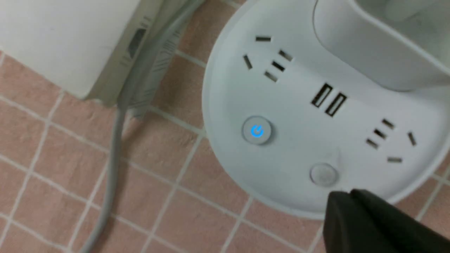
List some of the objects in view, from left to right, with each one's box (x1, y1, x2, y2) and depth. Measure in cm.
- white plastic box: [0, 0, 164, 105]; 16.6 cm
- gray cable: [80, 0, 205, 253]; 18.8 cm
- white round electronic device: [202, 0, 450, 219]; 16.7 cm

